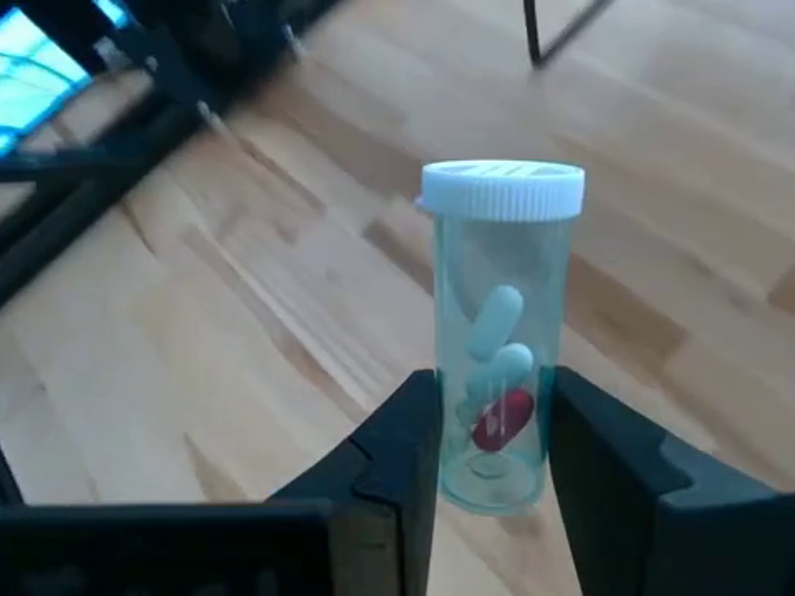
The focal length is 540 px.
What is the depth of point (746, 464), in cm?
29.1
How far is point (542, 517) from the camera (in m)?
0.305
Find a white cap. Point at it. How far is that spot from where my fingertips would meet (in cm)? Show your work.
Where the fingertips would meet: pixel (497, 389), depth ≈ 10.9 cm
White cap: pixel (484, 189), depth ≈ 8.5 cm
Ahead = object depth − fingertip depth = 8.5 − 10.9 = -2.4 cm
Right of the fingertips ≈ -0.4 cm
Down from the fingertips ≈ -3.6 cm
Straight-line distance = √(ahead² + right² + down²) = √((-2.4)² + (-0.4)² + (-3.6)²) = 4.3 cm
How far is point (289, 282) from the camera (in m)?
0.414
